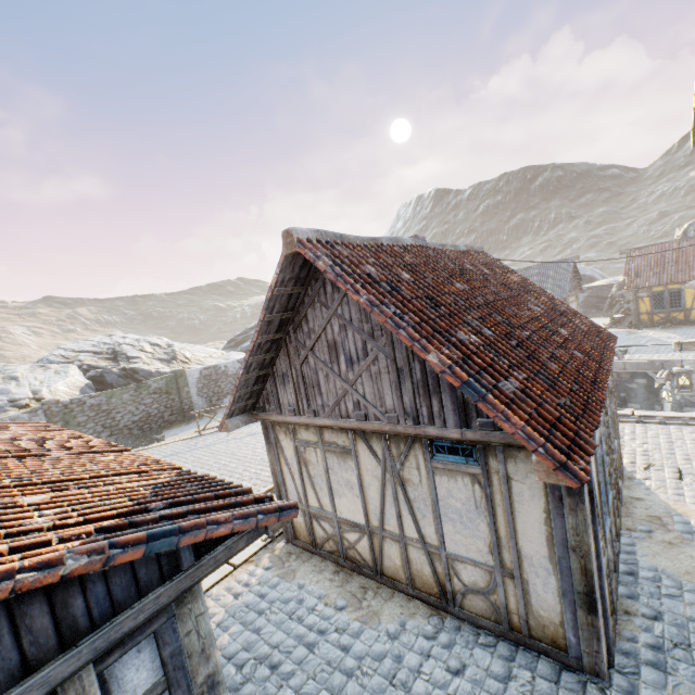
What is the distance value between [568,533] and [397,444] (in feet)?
7.67

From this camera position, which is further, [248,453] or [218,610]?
[248,453]

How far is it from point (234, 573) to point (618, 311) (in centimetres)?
3988

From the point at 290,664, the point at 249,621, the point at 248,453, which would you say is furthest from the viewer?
the point at 248,453

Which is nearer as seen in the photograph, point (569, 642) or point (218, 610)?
point (569, 642)

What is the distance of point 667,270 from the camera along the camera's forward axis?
79.2 ft

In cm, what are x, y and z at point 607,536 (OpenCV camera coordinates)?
(367, 267, 490)

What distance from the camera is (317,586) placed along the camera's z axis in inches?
251

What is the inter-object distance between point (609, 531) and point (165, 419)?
71.4 feet

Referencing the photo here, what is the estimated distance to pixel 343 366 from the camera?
17.9 ft

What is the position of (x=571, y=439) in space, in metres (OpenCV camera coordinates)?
(2.31, 0.94, 3.57)

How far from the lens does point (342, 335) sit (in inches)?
211

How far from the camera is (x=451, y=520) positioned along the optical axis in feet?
16.6

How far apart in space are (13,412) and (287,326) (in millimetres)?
18571

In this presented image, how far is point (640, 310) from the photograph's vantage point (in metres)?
25.5

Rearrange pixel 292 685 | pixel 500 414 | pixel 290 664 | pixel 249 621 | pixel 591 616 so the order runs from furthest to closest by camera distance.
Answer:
1. pixel 249 621
2. pixel 290 664
3. pixel 292 685
4. pixel 591 616
5. pixel 500 414

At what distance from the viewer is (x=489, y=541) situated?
15.5ft

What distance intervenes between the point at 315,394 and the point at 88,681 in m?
4.17

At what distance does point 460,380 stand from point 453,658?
402 cm

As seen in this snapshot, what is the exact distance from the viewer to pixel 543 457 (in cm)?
321

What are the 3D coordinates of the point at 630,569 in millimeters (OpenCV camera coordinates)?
(4528, 3555, 5562)

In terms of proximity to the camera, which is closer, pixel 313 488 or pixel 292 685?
pixel 292 685

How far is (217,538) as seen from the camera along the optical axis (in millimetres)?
2848
